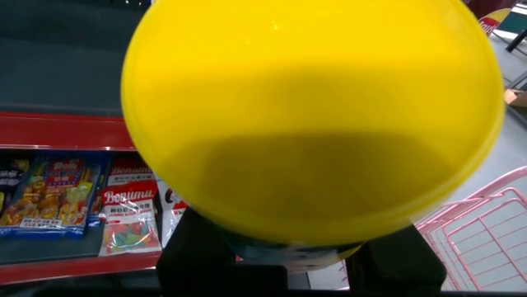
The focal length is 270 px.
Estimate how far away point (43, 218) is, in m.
0.59
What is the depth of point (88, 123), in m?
0.29
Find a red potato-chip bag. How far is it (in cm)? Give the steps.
Position in the image: (130, 236)
Endpoints: (126, 184), (130, 252)
Size in the image = sqrt((130 - 126)^2 + (252 - 184)^2) = 68 px
Actual size ≈ 16.4 cm
Depth = focal length * actual size / size in the image = 270 * 16.4 / 68 = 65.1 cm
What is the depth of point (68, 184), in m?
0.64
